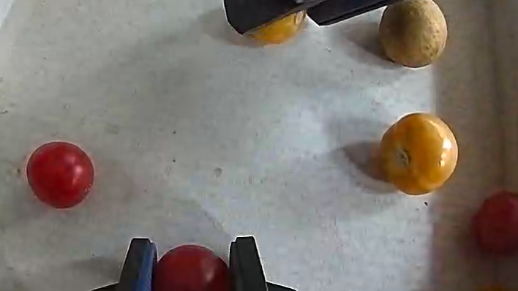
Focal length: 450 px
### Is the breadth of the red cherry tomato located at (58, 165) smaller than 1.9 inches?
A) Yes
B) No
A) Yes

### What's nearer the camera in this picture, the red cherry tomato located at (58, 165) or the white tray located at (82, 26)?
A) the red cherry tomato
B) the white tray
A) the red cherry tomato

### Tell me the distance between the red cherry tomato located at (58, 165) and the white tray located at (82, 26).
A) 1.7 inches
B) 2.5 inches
B) 2.5 inches

